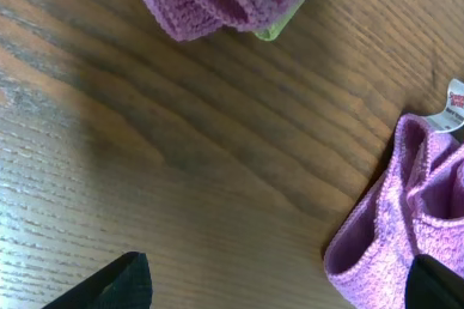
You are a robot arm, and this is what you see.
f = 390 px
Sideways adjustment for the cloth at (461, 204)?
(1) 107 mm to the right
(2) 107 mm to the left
1
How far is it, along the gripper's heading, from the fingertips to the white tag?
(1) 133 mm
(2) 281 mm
1
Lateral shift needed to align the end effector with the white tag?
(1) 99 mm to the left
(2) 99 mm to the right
2
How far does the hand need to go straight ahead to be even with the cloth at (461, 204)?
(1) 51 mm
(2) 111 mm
2
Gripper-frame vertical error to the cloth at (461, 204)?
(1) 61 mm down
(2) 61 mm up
1
